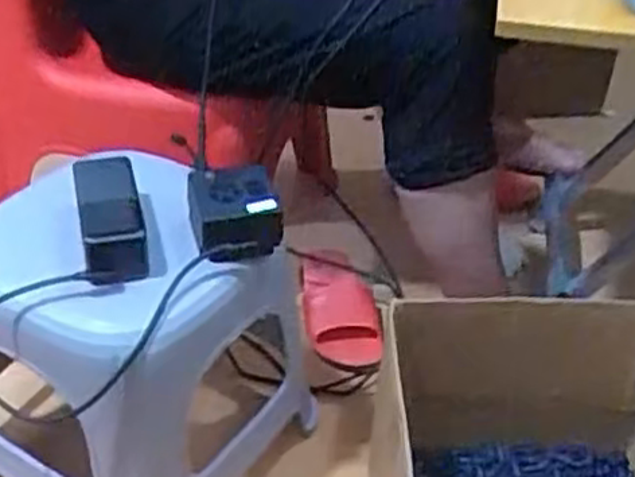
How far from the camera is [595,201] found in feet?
4.470

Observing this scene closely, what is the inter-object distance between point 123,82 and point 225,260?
0.399 meters

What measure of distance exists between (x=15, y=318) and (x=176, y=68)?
47.6cm

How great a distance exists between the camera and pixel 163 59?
1.131 m

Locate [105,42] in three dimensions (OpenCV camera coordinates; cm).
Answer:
(-27.8, -25.6, 117.2)

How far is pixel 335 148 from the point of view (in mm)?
1270

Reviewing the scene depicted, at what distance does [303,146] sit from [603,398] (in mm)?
492

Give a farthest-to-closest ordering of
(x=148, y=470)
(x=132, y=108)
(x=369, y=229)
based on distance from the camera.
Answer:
1. (x=369, y=229)
2. (x=132, y=108)
3. (x=148, y=470)

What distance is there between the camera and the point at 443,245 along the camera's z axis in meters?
1.296

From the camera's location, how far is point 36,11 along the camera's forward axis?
1.175 m

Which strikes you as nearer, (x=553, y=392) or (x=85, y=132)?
(x=553, y=392)

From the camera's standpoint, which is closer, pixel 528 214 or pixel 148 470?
pixel 148 470

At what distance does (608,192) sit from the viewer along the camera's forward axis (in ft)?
4.414

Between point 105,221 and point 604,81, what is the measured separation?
1009mm

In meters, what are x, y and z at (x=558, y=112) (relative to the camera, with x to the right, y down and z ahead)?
(0.422, -0.220, 1.577)

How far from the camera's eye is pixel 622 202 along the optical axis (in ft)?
4.466

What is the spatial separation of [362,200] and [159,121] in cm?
32.6

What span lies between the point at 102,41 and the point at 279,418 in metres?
0.538

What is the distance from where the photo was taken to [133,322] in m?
0.755

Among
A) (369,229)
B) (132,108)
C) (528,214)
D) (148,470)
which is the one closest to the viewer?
(148,470)

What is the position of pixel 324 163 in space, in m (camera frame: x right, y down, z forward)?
(0.010, -0.101, 1.214)

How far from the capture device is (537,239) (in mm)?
1340

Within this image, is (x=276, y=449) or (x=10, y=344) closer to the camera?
(x=10, y=344)
